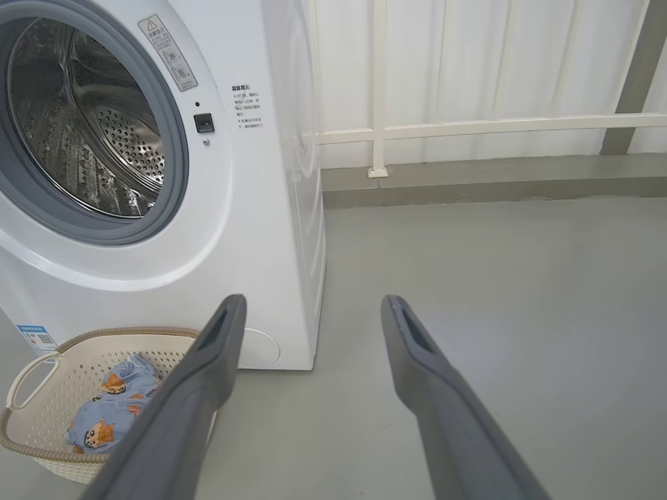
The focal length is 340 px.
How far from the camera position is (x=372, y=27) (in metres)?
1.056

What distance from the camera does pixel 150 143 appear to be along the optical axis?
0.647 m

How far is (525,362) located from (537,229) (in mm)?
510

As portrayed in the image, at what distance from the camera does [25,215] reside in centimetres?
47.0

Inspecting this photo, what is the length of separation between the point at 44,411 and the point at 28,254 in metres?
0.248

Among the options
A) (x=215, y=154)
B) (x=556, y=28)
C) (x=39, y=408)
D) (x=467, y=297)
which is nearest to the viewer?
(x=215, y=154)

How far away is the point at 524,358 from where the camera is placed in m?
0.634

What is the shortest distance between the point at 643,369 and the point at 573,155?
0.958 m

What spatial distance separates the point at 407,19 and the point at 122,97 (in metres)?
0.884

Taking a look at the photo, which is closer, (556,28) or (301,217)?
(301,217)

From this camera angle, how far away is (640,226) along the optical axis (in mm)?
978

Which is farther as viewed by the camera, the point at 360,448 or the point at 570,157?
the point at 570,157

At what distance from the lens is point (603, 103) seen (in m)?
1.163

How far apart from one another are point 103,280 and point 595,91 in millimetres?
1470

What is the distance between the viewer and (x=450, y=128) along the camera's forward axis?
1187mm

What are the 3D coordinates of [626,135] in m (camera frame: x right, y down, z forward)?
(1.023, -0.403, 1.263)

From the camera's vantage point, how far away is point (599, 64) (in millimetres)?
1106

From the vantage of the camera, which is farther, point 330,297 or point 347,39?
point 347,39

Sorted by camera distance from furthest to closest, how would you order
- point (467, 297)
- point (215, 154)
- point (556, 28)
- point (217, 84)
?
point (556, 28) > point (467, 297) > point (215, 154) > point (217, 84)

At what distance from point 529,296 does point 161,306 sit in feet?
2.410

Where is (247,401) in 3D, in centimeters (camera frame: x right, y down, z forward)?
(-14.9, 26.1, 58.1)

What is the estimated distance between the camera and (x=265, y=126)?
376 mm

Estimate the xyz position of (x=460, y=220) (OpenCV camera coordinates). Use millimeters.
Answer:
(380, -89, 1083)
